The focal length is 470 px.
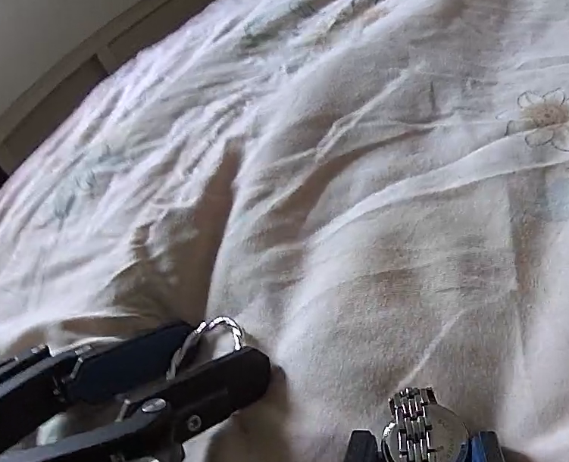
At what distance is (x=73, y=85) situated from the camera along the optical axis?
4.422ft

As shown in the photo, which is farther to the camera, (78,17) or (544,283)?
(78,17)

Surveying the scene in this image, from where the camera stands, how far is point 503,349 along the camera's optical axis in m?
0.109

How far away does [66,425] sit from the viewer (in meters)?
0.163

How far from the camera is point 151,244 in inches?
7.84

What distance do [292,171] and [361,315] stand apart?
0.075m

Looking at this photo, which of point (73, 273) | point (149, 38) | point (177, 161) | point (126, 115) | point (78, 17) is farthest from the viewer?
point (149, 38)

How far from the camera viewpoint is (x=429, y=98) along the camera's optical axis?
7.65 inches

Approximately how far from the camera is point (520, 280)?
0.119m

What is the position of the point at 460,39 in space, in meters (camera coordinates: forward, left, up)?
(0.224, -0.085, 0.106)

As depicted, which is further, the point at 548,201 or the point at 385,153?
the point at 385,153

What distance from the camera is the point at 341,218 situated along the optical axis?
0.168 m

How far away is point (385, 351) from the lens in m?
0.126

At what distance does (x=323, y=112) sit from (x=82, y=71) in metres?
1.433

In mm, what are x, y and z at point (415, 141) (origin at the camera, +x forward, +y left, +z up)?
(178, -50, 36)

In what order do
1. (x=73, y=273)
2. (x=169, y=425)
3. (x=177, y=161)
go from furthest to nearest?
(x=177, y=161)
(x=73, y=273)
(x=169, y=425)

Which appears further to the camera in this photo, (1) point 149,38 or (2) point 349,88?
(1) point 149,38

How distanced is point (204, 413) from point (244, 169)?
108 millimetres

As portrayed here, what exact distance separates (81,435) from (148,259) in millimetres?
98

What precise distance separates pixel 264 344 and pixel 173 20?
65.91 inches

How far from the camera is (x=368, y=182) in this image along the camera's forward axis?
17.3 cm

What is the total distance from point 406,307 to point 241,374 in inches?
2.13

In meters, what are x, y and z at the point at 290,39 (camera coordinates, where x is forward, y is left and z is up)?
(0.376, 0.004, 0.162)
